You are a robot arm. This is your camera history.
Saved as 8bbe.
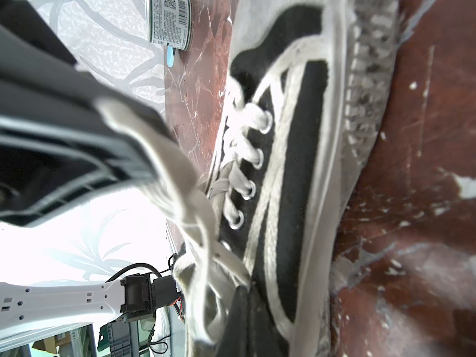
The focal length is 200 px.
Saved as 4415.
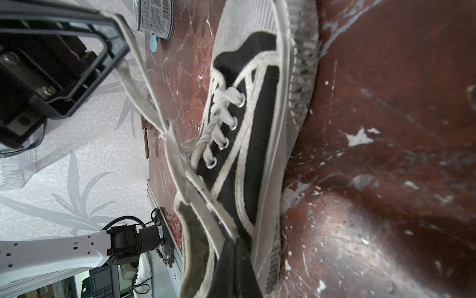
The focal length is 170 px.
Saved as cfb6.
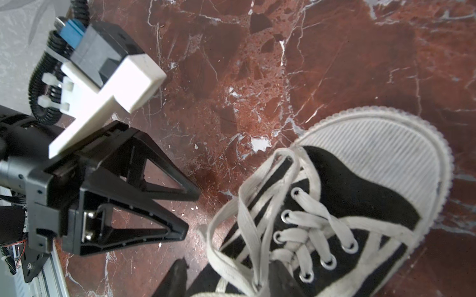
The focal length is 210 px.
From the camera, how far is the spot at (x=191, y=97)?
approximately 26 cm
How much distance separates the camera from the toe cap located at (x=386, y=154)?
approximately 13 cm
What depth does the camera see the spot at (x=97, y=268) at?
approximately 28 cm
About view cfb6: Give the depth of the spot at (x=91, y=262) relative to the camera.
approximately 29 cm
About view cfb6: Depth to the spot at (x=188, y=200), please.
approximately 21 cm
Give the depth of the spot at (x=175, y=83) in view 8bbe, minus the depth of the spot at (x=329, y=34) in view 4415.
37 cm
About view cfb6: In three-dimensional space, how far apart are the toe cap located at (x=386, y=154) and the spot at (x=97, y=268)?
approximately 36 cm
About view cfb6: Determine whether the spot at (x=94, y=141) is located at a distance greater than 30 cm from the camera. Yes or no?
no
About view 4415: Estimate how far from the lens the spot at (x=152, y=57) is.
approximately 52 cm
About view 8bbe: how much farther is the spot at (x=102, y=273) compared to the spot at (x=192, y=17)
approximately 41 cm
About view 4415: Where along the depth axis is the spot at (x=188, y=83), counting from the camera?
approximately 30 cm
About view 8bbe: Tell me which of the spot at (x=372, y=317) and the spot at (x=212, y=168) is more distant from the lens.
the spot at (x=212, y=168)
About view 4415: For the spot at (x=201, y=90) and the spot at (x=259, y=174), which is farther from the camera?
the spot at (x=201, y=90)
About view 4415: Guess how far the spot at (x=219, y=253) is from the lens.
approximately 9 cm
